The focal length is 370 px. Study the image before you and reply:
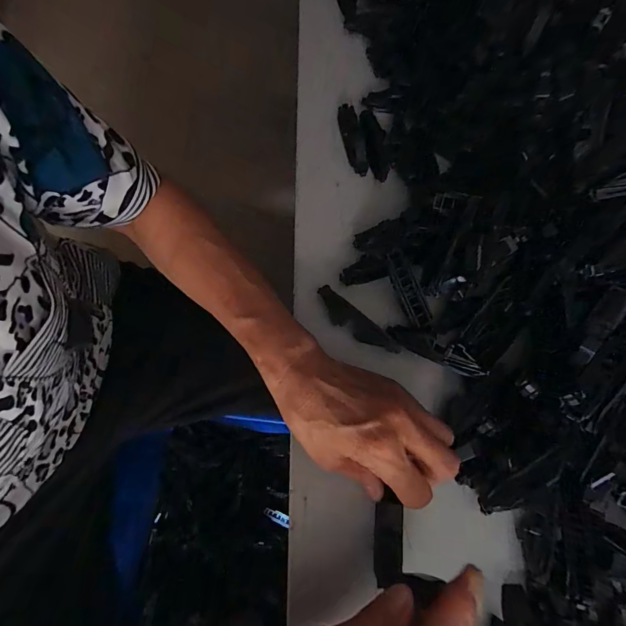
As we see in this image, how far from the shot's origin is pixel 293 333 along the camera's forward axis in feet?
0.89

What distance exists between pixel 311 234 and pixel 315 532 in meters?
0.24

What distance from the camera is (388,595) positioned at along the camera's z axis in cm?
20.2

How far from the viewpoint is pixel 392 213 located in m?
0.33

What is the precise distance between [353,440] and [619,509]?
212 mm

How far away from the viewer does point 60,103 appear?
0.22m

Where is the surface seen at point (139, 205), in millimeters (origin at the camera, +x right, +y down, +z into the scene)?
(-134, -83, 286)

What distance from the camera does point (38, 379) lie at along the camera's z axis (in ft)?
0.76

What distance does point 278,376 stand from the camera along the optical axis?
0.26 m

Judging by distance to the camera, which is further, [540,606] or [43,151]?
[540,606]

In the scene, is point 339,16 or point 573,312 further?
point 339,16

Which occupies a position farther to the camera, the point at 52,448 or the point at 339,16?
the point at 339,16

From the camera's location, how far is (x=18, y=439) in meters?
0.24

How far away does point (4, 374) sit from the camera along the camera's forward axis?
0.676 feet

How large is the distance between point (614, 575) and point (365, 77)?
1.585 ft

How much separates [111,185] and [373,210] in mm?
213

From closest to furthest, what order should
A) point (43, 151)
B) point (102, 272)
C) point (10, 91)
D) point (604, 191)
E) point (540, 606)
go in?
point (10, 91), point (43, 151), point (540, 606), point (604, 191), point (102, 272)

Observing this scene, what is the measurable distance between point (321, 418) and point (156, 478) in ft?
1.77

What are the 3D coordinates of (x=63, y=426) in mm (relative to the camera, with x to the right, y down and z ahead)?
(-220, 100, 327)

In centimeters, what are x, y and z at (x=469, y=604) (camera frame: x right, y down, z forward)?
(7.6, 14.2, 18.1)

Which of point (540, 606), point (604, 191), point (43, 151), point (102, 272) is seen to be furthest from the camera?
point (102, 272)

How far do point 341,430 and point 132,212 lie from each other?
0.22m

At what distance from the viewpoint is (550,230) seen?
0.940 feet
